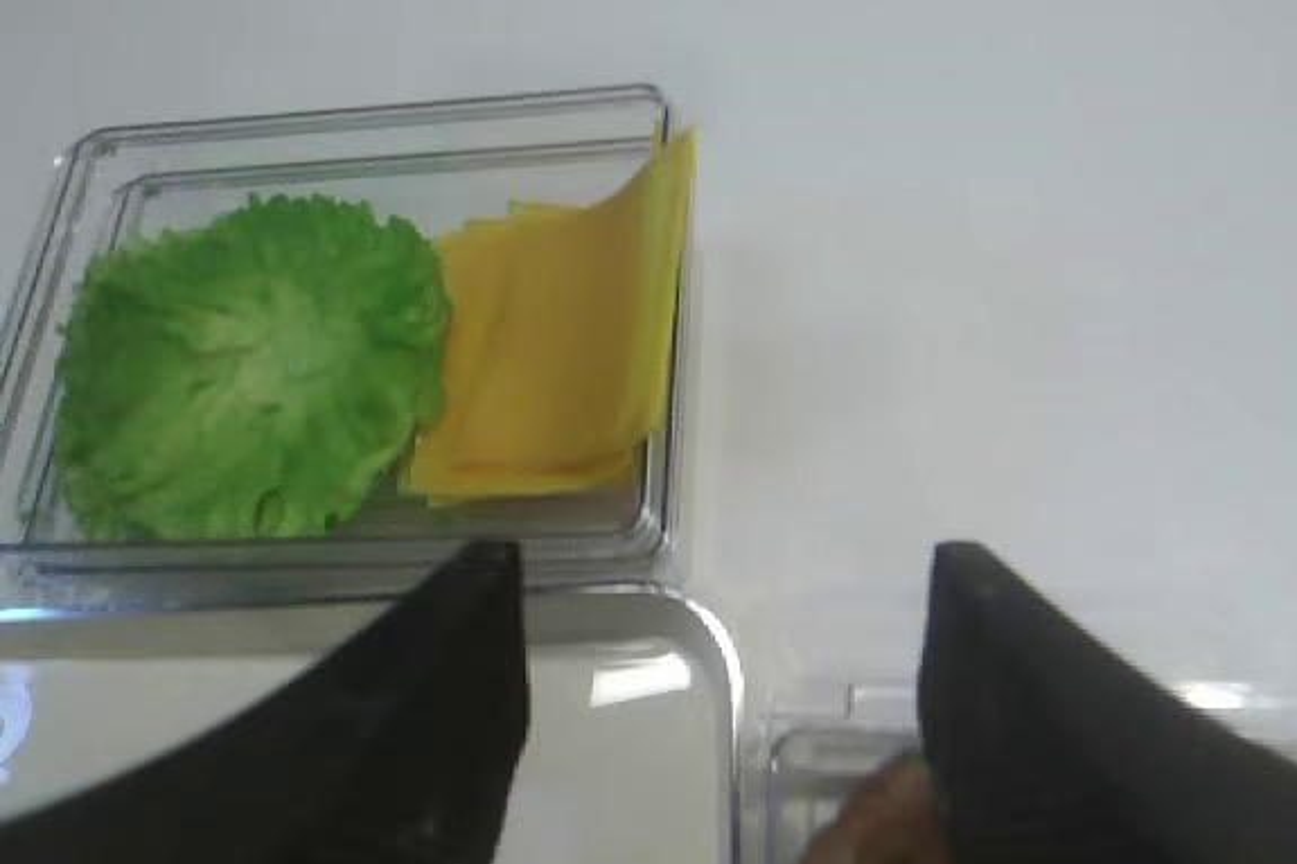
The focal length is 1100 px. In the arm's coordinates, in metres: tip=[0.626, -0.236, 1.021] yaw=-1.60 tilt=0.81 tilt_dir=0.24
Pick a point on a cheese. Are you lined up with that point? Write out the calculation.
Cheese: pixel (558, 330)
Where the gripper would land, going straight down: (897, 751)
Gap right in the picture: about -0.089 m
Gap up in the picture: about 0.115 m
Picture right, in the arm's axes = (cos(yaw), sin(yaw)) = (cos(-1.60), sin(-1.60)) = (-0.029, -1.000)
Picture up, in the arm's axes = (-sin(yaw), cos(yaw)) = (1.000, -0.029)
Move = gap right * picture right + gap up * picture up = -0.089 * (-0.029, -1.000) + 0.115 * (1.000, -0.029) = (0.118, 0.086) m
Goal = tip + move = (0.626, -0.236) + (0.118, 0.086) = (0.744, -0.150) m
Length of the move = sqrt(0.118^2 + 0.086^2) = 0.146 m
Lined up (within 0.02 m)? 0.146 >= 0.02, so no
